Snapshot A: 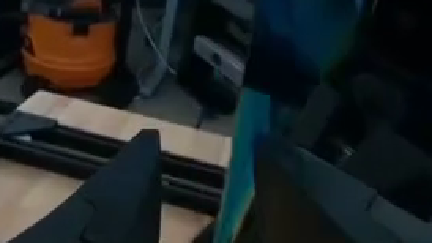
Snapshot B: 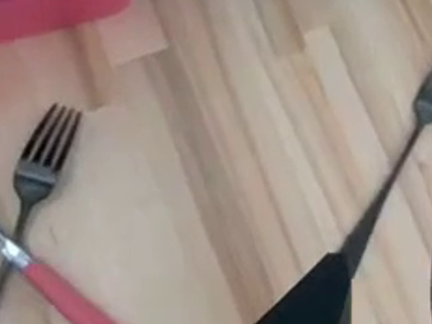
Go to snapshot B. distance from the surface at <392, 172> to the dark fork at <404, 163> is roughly 15mm
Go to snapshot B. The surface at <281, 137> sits 441mm from the camera.
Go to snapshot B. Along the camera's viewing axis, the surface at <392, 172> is 438mm out.
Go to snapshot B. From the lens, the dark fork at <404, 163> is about 442mm away.
